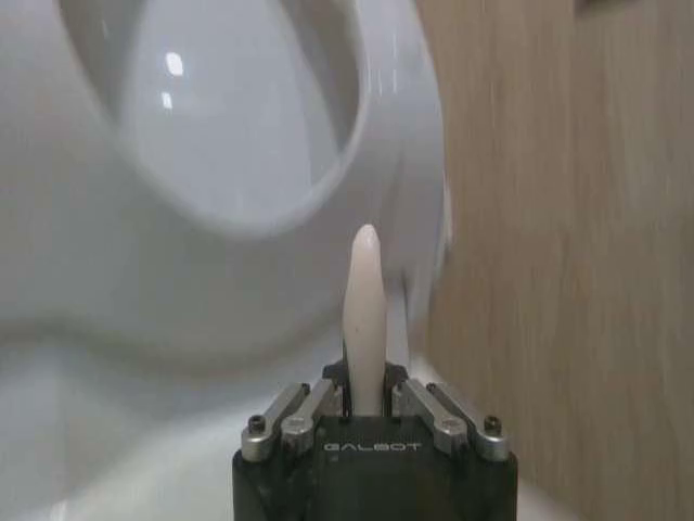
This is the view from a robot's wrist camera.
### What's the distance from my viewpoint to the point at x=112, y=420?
Estimated at 22.7 cm.

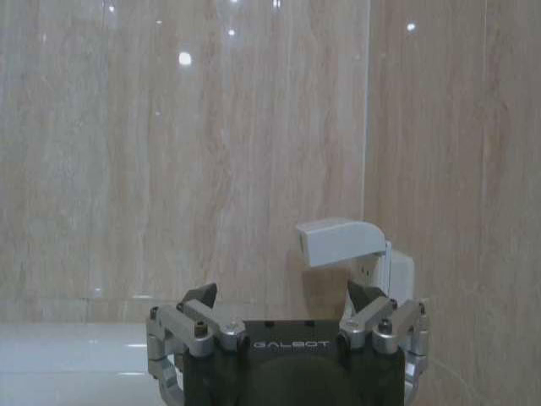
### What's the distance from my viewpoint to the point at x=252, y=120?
Estimated at 49.6 cm.

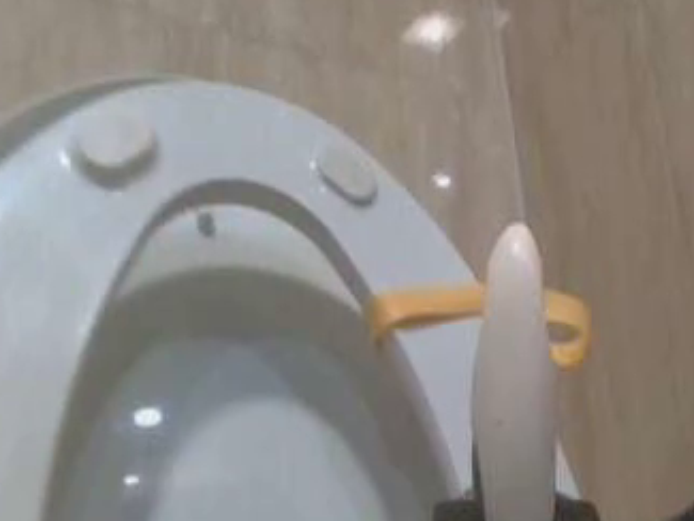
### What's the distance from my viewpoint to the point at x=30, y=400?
Estimated at 32.4 cm.

